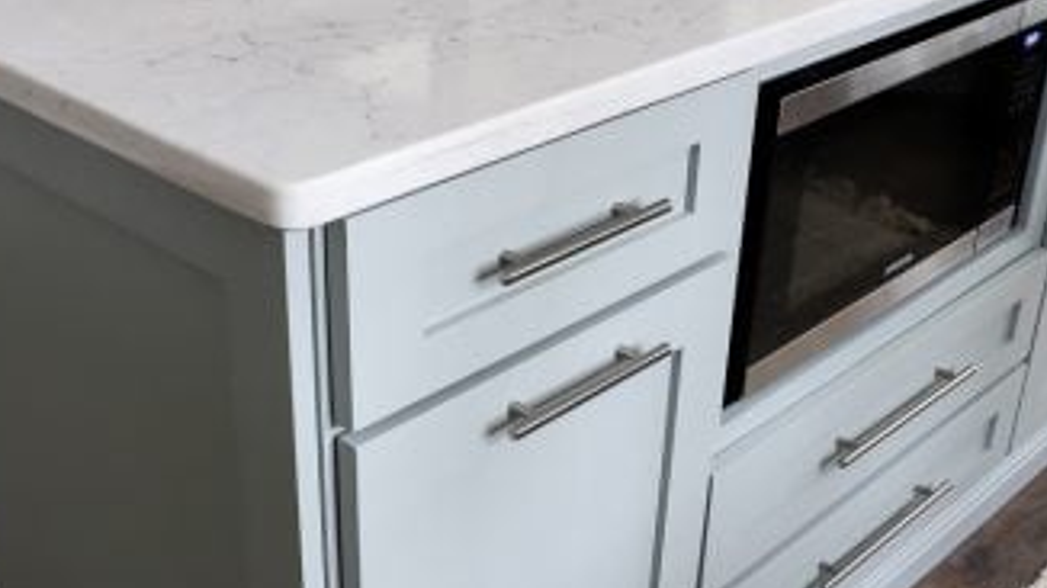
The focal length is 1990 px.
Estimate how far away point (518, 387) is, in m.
1.987
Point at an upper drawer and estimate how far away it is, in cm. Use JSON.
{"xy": [531, 245], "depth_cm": 192.9}
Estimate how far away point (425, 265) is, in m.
1.825
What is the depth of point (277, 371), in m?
1.793
